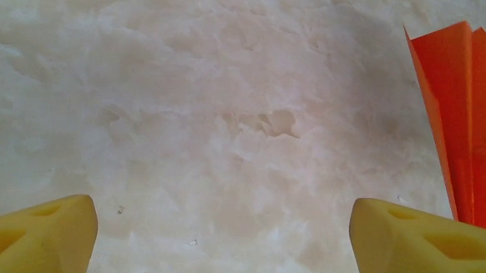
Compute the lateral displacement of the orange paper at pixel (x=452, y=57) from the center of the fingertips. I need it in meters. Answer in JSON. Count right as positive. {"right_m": 0.177}
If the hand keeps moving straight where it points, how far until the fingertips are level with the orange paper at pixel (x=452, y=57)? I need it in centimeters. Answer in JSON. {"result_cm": 17.1}
